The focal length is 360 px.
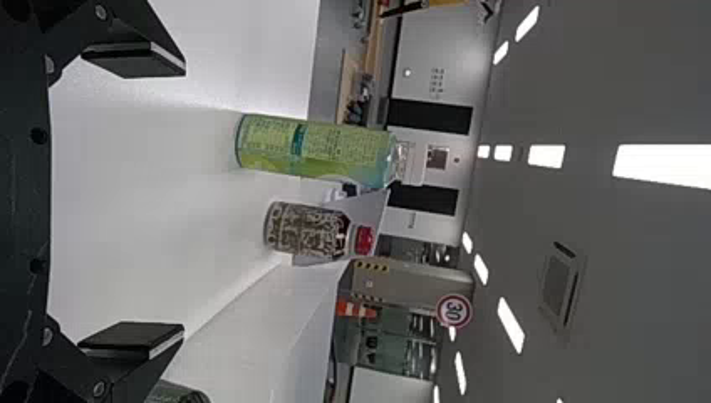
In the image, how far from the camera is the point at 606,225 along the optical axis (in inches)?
125.44

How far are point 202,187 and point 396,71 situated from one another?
1115.2 centimetres

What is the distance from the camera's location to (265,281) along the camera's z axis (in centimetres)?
47.2

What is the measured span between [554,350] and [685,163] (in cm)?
230.7

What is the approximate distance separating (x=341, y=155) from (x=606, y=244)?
3.588 m

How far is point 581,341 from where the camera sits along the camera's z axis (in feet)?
10.767

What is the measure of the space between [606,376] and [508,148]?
5.046m

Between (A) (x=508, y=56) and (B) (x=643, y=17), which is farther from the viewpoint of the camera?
(A) (x=508, y=56)

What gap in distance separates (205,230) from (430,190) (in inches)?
431.26

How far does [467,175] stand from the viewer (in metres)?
10.700

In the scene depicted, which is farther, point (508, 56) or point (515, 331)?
point (508, 56)

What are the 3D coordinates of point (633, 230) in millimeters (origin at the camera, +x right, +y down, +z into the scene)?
(2156, 239, 2797)

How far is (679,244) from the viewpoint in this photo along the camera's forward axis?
2.303 m

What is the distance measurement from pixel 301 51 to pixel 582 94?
472.4cm

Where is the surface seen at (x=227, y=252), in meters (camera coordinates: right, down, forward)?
(-0.132, 0.054, 0.371)

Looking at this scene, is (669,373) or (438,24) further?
(438,24)

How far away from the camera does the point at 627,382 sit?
8.476 ft

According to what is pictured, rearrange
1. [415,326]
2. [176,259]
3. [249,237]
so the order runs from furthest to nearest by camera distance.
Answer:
1. [415,326]
2. [249,237]
3. [176,259]

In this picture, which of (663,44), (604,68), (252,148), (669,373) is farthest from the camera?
(604,68)

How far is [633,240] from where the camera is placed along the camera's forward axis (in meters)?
2.775

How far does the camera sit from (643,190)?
9.060 ft

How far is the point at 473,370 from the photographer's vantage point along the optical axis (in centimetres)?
672.9

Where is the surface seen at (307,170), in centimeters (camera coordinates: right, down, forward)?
(-4.5, -2.8, 33.9)
